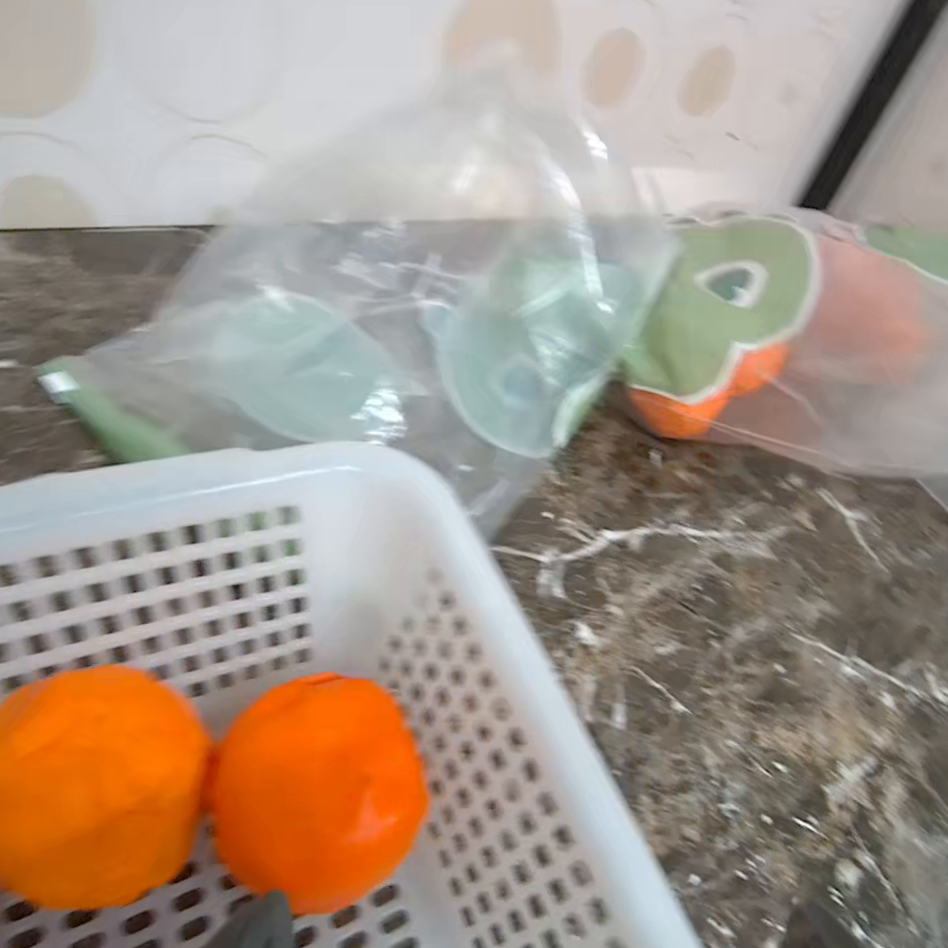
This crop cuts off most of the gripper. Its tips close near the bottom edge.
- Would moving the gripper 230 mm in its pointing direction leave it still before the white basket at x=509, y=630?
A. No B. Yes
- A
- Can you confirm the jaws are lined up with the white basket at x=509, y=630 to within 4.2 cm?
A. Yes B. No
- A
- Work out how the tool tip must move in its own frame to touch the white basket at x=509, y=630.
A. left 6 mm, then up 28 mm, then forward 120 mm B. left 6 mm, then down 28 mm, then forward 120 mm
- B
